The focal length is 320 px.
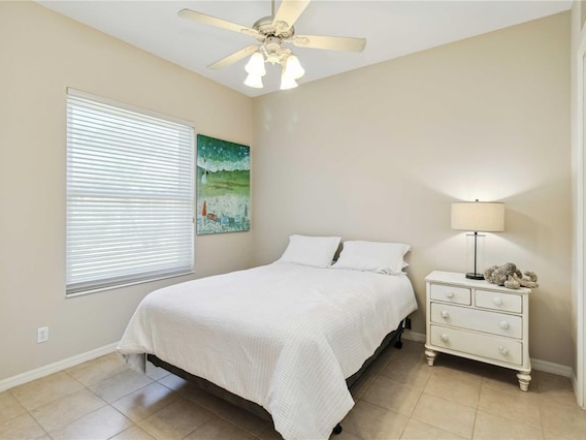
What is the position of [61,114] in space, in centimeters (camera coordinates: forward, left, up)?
(254, 186, 85)

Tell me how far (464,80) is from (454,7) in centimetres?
65

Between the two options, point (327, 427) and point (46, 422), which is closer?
point (327, 427)

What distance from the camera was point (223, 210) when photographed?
3954 mm

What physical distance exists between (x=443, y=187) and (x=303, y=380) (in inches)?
90.3

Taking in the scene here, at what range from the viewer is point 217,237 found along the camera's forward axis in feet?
12.8

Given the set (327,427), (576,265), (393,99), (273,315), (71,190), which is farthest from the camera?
(393,99)

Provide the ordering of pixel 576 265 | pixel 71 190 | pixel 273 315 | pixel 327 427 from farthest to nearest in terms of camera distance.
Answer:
pixel 71 190
pixel 576 265
pixel 273 315
pixel 327 427

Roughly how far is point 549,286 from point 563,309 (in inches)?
7.5

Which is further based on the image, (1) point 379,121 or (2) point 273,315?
(1) point 379,121

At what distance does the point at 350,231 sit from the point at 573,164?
196cm

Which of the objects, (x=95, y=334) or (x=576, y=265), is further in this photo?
(x=95, y=334)

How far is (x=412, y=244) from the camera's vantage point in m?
3.15

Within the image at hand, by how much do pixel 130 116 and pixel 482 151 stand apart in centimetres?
327

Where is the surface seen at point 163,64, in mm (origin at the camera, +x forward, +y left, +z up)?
(3266, 1340, 1608)

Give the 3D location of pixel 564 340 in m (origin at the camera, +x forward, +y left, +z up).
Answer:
(2.47, -2.14, -0.94)

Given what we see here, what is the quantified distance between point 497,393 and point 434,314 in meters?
0.63

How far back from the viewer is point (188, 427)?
1859 mm

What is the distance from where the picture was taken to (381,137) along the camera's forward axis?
3335mm

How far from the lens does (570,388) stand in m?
2.25

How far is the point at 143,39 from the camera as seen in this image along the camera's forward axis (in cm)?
290

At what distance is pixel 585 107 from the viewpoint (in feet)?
6.71

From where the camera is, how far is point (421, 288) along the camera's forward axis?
310 cm
